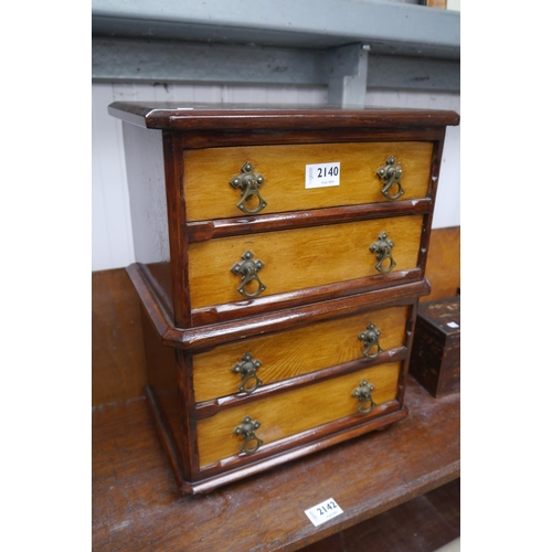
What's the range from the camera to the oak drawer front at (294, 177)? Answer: ~793 mm.
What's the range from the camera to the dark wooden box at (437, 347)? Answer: ~1075 mm.
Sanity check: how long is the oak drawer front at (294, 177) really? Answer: ~285 mm.
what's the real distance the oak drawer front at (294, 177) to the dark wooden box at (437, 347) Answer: ~429 mm.
